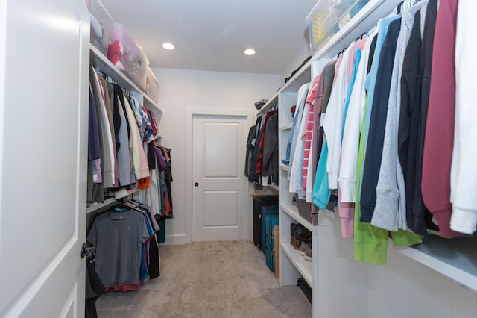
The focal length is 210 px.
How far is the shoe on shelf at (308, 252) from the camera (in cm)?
171.6
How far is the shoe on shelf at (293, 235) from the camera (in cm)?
201.2
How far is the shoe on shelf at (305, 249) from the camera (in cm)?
179.3
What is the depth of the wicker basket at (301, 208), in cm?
159.2
